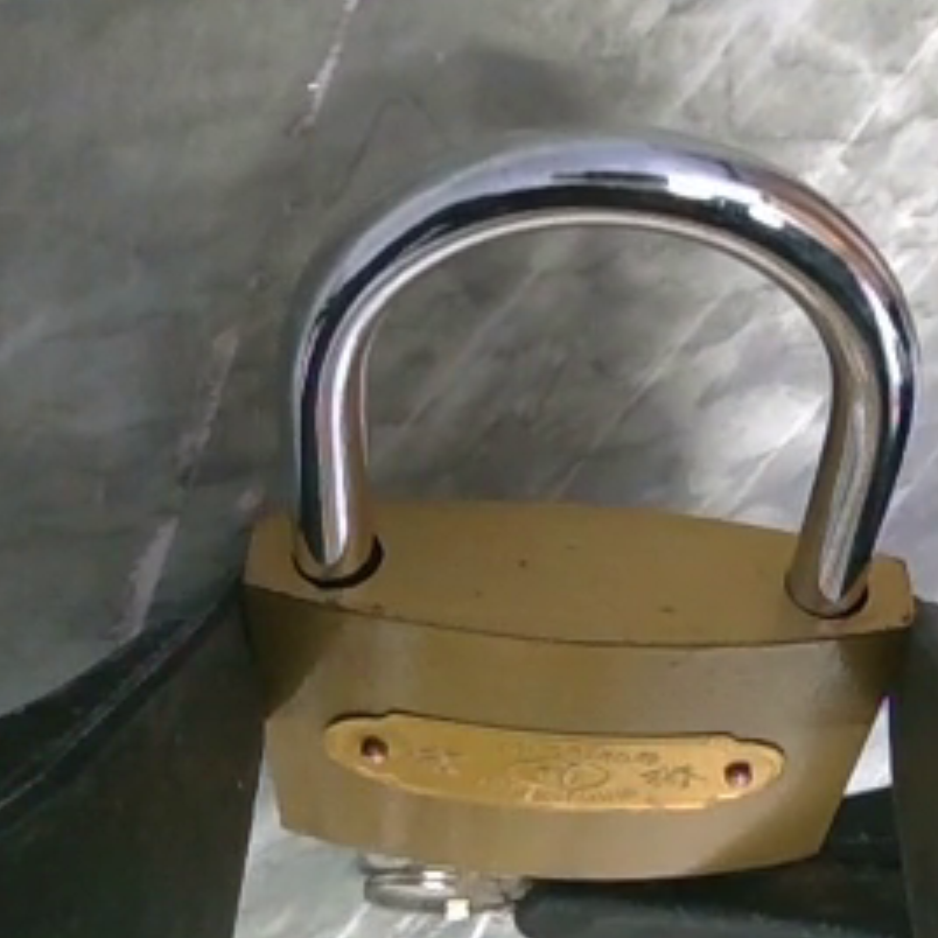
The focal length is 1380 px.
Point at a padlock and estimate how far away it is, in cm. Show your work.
Location: (516, 687)
Endpoints: (293, 503), (884, 512)
Size in pixels = sqrt((884 - 293)**2 + (512 - 503)**2) = 591 px
Actual size ~ 5.6 cm
Depth = focal length * actual size / size in pixels = 1380 * 5.6 / 591 = 13.1 cm
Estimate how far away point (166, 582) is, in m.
0.14
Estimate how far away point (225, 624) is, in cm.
13.0
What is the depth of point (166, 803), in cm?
10.9
